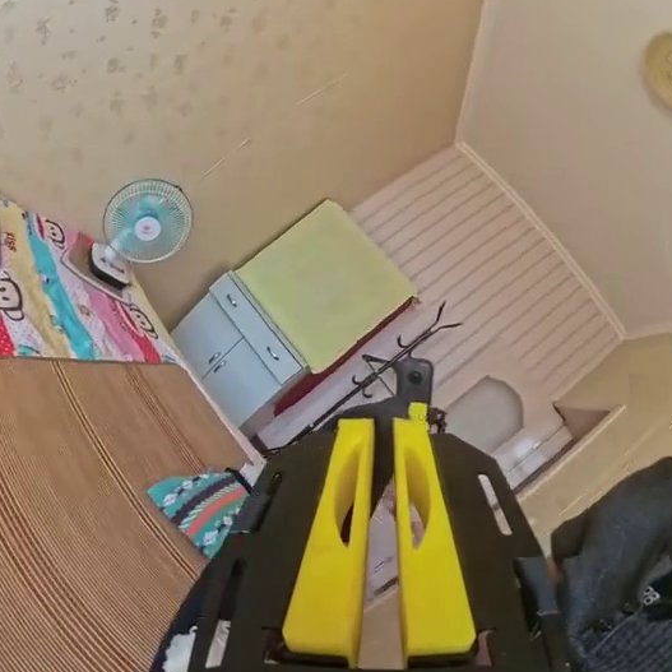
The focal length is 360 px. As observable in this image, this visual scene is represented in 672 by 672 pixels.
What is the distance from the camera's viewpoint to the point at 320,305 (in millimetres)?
2337

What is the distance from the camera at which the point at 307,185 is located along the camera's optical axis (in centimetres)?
220.7

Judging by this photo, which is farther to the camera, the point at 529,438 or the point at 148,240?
the point at 529,438

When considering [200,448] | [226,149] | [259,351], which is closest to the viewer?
[200,448]

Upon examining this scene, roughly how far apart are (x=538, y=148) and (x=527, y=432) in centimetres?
210.3

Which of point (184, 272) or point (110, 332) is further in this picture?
point (184, 272)

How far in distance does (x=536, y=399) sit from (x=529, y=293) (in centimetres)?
82.5

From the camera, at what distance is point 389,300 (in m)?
2.295

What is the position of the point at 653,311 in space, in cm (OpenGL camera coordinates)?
(229.9, 33.2, -202.7)

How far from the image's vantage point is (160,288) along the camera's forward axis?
2.049m

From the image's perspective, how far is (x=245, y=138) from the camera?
1.613 meters

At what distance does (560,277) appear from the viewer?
2538mm

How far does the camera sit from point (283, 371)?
2.186m

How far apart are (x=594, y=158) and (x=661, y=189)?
0.459 m

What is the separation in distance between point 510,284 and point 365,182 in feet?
4.292

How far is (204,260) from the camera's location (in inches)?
85.02

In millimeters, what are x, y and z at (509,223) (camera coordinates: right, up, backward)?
(1315, 943, -2611)

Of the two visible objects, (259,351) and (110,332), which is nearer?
(110,332)

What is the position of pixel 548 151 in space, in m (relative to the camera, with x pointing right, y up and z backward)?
(1.360, 1.349, -2.067)

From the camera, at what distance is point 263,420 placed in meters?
2.436

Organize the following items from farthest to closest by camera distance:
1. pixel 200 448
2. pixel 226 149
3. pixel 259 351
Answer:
pixel 259 351 → pixel 226 149 → pixel 200 448

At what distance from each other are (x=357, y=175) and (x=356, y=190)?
0.528 feet

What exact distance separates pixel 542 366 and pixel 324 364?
1661 mm
